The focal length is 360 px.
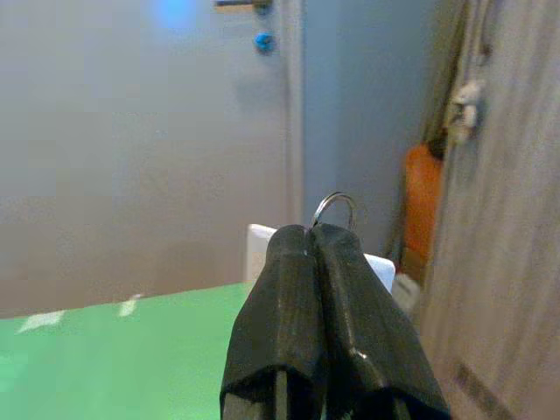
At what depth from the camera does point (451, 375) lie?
840 mm

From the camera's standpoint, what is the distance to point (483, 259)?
710mm

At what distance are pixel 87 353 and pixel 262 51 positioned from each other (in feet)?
2.408

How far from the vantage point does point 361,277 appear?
70 millimetres

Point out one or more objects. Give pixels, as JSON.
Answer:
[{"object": "keys", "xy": [337, 207]}]

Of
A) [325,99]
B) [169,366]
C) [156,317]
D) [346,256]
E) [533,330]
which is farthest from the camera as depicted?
[325,99]

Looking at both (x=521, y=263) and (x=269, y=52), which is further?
(x=269, y=52)

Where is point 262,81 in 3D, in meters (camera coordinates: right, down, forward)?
(-0.049, -0.327, 0.892)

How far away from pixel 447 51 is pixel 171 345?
978mm

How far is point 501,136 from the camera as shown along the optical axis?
0.631 metres

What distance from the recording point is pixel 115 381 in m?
0.416

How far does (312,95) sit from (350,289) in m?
0.927

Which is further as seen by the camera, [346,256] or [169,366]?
[169,366]

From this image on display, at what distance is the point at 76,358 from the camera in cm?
45.2

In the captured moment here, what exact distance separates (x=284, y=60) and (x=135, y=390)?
77.5cm

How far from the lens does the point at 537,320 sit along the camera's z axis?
614 millimetres

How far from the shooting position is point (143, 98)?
33.12 inches

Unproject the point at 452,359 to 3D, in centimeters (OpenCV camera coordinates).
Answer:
(40.3, 34.6, 83.1)
